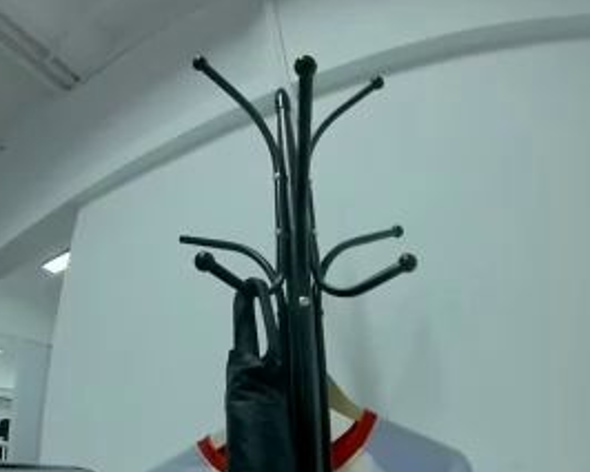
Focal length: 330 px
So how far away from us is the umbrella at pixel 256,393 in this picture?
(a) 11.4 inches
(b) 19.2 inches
(a) 11.4 inches

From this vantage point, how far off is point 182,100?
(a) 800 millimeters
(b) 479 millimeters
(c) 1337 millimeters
(c) 1337 millimeters

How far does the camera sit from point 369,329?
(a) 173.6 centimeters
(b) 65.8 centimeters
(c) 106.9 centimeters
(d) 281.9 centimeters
(b) 65.8 centimeters

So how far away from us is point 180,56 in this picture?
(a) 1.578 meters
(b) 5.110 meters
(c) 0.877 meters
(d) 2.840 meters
(a) 1.578 meters

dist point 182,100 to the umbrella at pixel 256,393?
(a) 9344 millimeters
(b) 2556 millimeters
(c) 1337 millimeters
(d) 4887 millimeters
(c) 1337 millimeters

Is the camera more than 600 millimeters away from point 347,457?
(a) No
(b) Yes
(a) No

